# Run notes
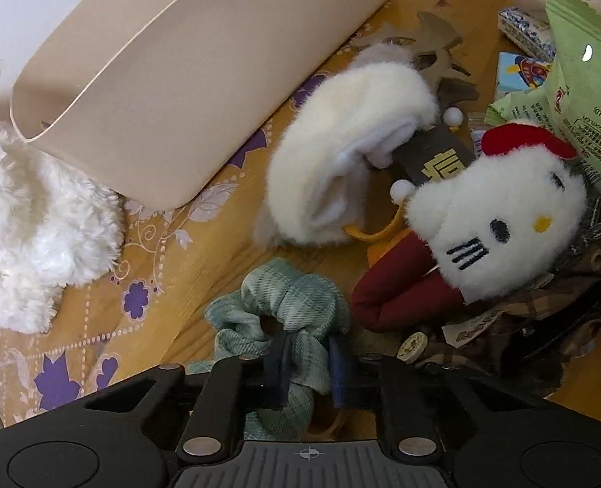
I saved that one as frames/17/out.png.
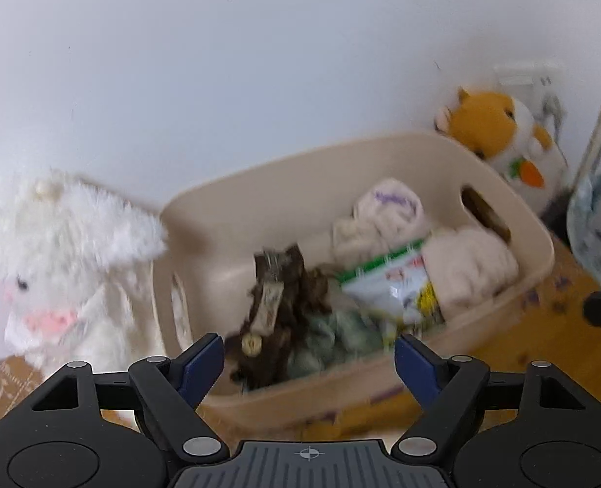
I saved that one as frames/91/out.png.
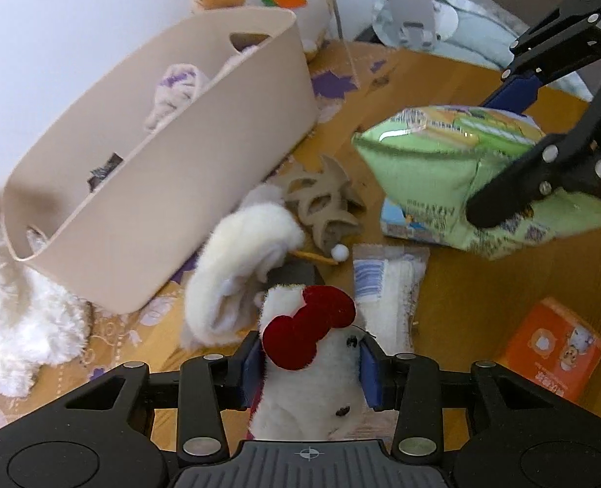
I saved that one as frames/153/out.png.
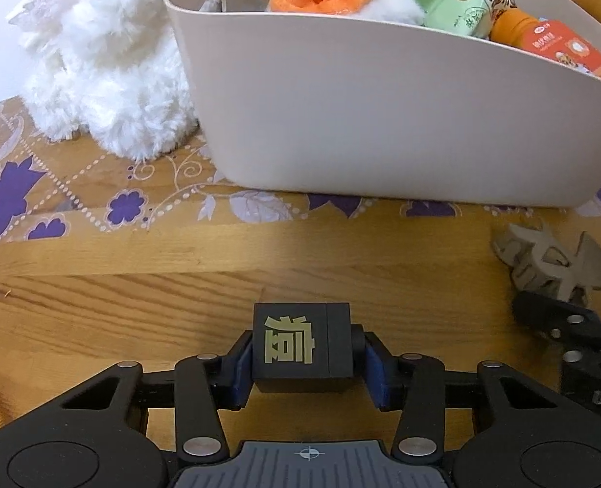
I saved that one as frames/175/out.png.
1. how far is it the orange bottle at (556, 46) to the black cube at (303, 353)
Straight line: 0.221 m.
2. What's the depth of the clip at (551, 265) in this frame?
Its depth is about 0.162 m.
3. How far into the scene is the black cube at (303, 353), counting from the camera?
Depth: 0.129 m.
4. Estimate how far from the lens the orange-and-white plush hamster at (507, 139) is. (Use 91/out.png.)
Estimated at 0.319 m.
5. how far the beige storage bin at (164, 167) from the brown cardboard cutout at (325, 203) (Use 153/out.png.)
They're about 0.117 m apart.
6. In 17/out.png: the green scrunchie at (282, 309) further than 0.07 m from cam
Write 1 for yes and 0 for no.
1
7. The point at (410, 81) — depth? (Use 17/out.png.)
0.155 m.
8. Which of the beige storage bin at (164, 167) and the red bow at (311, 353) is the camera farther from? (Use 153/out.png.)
The beige storage bin lies farther out.
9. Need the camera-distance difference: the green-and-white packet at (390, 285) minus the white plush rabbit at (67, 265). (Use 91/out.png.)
Around 0.089 m deeper.
